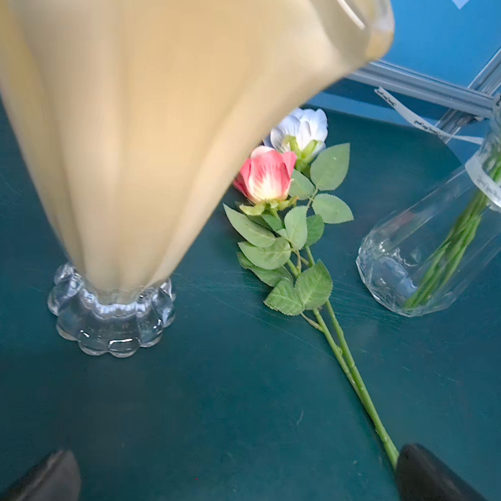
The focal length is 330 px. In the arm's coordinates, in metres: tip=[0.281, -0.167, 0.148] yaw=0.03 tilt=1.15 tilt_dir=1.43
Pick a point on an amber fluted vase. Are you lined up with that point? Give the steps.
Amber fluted vase: pixel (131, 126)
Going straight down, the gripper lands at: (156, 488)
Error right in the image ≈ -0.046 m
Error up in the image ≈ 0.061 m
Image right, in the arm's axes = (cos(yaw), sin(yaw)) = (cos(0.03), sin(0.03)) = (1.000, 0.030)
Image up, in the arm's axes = (-sin(yaw), cos(yaw)) = (-0.030, 1.000)
Move = error right · image right + error up · image up = -0.046 · (1.000, 0.030) + 0.061 · (-0.030, 1.000) = (-0.048, 0.060) m
Goal = tip + move = (0.281, -0.167) + (-0.048, 0.060) = (0.233, -0.107) m
Length of the move = √((-0.048)² + 0.060²) = 0.077 m
Lined up (within 0.02 m)? 0.077 ≥ 0.02, so no
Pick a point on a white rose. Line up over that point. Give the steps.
White rose: pixel (301, 128)
Going straight down, the gripper lands at: (156, 488)
Error right in the image ≈ 0.108 m
Error up in the image ≈ 0.322 m
Image right, in the arm's axes = (cos(yaw), sin(yaw)) = (cos(0.03), sin(0.03)) = (1.000, 0.030)
Image up, in the arm's axes = (-sin(yaw), cos(yaw)) = (-0.030, 1.000)
Move = error right · image right + error up · image up = 0.108 · (1.000, 0.030) + 0.322 · (-0.030, 1.000) = (0.098, 0.325) m
Goal = tip + move = (0.281, -0.167) + (0.098, 0.325) = (0.379, 0.158) m
Length of the move = √(0.098² + 0.325²) = 0.339 m
Lined up to begin with (within 0.02 m)? 0.339 ≥ 0.02, so no
